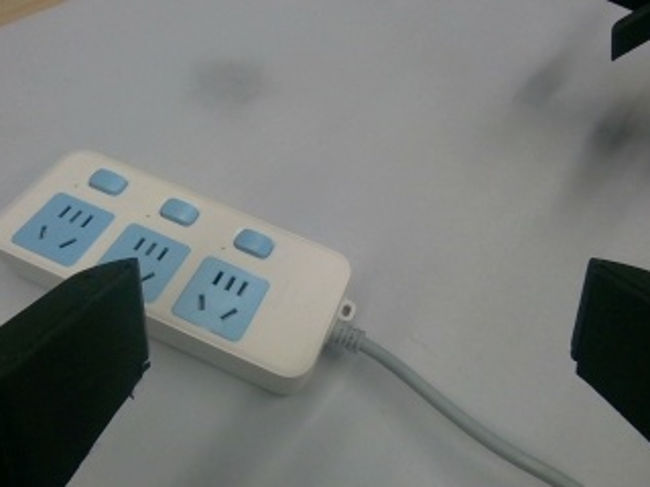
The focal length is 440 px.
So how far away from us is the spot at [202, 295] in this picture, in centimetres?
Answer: 20 cm
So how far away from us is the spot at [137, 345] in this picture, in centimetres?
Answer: 8 cm
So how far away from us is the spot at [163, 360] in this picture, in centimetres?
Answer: 21 cm
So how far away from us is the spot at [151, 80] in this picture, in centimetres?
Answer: 31 cm
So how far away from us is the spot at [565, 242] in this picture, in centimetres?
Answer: 29 cm
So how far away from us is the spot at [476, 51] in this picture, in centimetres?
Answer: 39 cm
